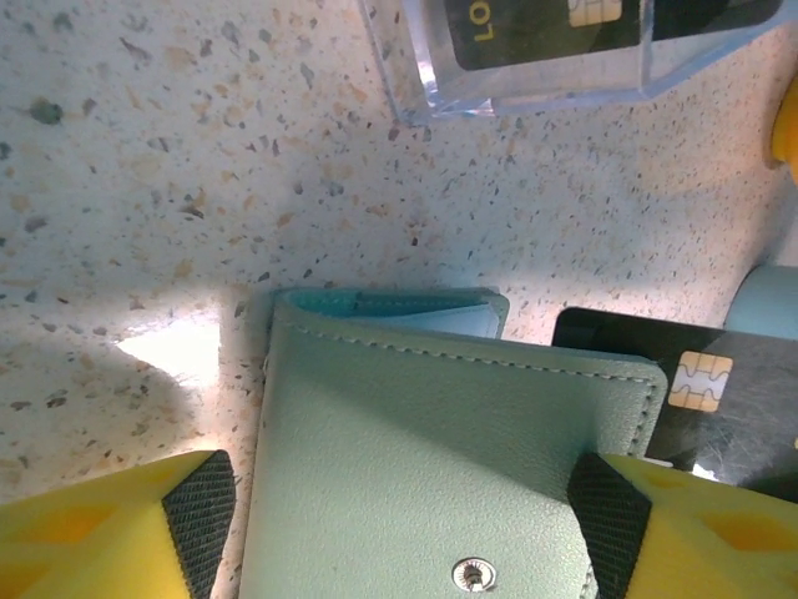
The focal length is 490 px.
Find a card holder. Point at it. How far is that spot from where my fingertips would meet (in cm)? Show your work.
Where the fingertips would meet: at (405, 477), depth ≈ 9.3 cm
Card holder: at (424, 462), depth ≈ 9.4 cm
Ahead = object depth - fingertip depth = 9.4 - 9.3 = 0.1 cm
Right of the fingertips ≈ 0.4 cm
Down from the fingertips ≈ -0.3 cm
Distance = √(ahead² + right² + down²) = √(0.1² + 0.4² + (-0.3)²) = 0.5 cm
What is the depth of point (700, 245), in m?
0.249
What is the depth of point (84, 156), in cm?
7.3
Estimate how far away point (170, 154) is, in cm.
8.0
